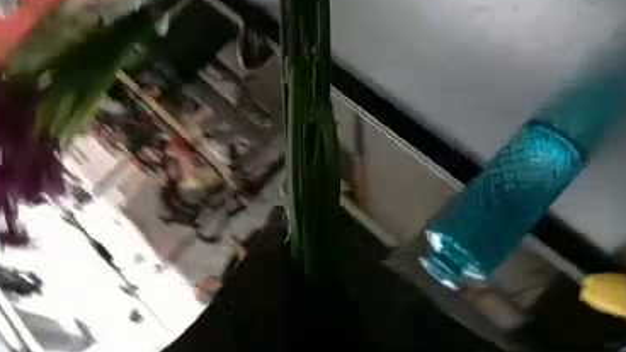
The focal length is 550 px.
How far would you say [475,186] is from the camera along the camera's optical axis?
43.9 centimetres

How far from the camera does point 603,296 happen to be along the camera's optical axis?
526 mm

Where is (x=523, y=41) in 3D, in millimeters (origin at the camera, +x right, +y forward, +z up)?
(133, 367, 87)

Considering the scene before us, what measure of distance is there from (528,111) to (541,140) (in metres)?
0.024

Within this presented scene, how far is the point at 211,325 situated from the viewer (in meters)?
0.067

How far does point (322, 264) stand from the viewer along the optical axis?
0.297 feet

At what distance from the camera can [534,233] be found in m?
0.574

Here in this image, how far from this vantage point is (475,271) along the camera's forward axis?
16.09 inches

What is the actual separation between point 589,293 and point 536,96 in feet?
0.761

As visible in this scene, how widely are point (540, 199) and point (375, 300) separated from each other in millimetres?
370

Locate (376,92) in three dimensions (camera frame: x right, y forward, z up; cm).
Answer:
(7.0, 62.9, 9.4)

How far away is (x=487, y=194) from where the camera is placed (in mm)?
424

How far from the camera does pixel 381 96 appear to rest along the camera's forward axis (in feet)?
2.065

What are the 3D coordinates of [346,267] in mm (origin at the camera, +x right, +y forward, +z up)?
(5, 88, -14)

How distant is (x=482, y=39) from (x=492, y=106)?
79 millimetres

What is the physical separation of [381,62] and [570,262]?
0.879 ft

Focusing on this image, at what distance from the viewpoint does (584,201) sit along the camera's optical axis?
47.3cm
